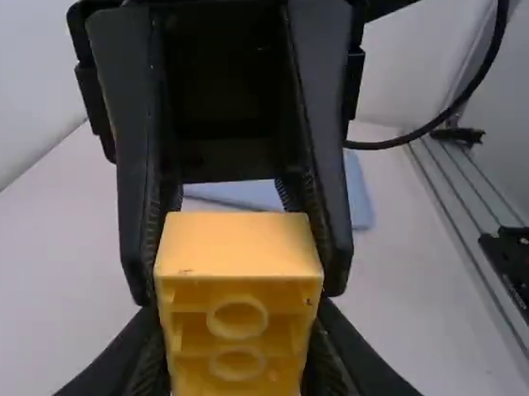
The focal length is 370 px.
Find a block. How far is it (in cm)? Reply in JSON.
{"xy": [239, 276], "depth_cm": 6.6}
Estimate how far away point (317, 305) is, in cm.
7.1
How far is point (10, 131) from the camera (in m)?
0.545
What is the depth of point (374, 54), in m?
0.837
